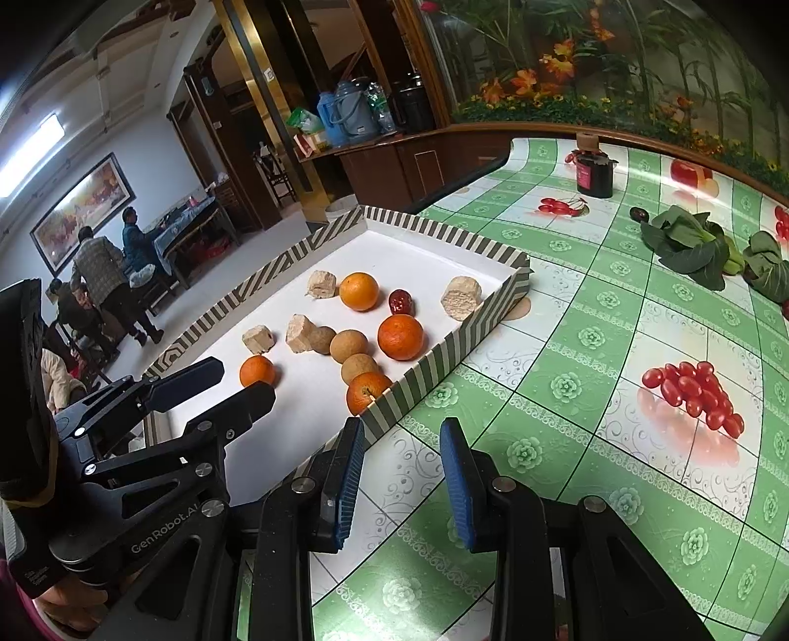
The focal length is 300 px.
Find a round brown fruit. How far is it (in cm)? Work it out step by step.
Pixel: (349, 343)
Endpoints: (330, 352), (364, 336)
Apparent size = √((364 - 330)² + (352 - 336)²) = 38 px
True size ≈ 2.8 cm
Distance from the camera = focal length × true size / apparent size = 300 × 2.8 / 38 = 22.1 cm
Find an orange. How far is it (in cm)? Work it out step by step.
Pixel: (401, 335)
Endpoints: (377, 337), (423, 337)
Apparent size = 423 - 377 = 46 px
True size ≈ 3.2 cm
Distance from the camera = focal length × true size / apparent size = 300 × 3.2 / 46 = 20.9 cm
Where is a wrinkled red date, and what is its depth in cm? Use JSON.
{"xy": [401, 303], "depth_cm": 24.0}
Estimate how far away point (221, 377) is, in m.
0.177
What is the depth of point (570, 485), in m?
0.132
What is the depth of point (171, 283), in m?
2.958
